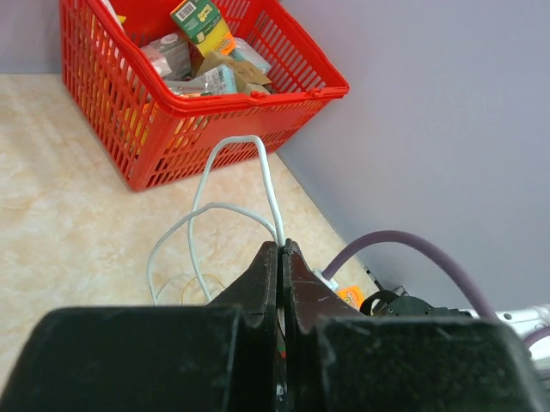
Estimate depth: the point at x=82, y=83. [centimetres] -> 53.6 cm.
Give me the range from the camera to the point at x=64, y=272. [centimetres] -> 43.7 cm.
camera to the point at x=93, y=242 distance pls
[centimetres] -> 47.8 cm.
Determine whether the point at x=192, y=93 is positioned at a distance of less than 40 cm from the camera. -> Nope.
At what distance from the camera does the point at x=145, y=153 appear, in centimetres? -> 47.3 cm.
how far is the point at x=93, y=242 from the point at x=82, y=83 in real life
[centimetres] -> 26.2 cm.
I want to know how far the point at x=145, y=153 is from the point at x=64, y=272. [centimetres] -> 19.1 cm.
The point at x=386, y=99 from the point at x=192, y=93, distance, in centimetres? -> 39.6 cm.
